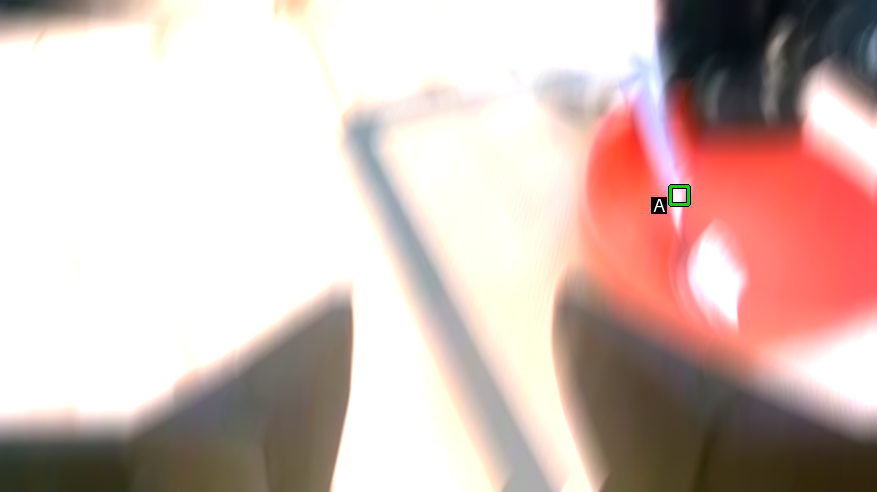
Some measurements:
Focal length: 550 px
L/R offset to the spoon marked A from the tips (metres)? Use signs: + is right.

0.131

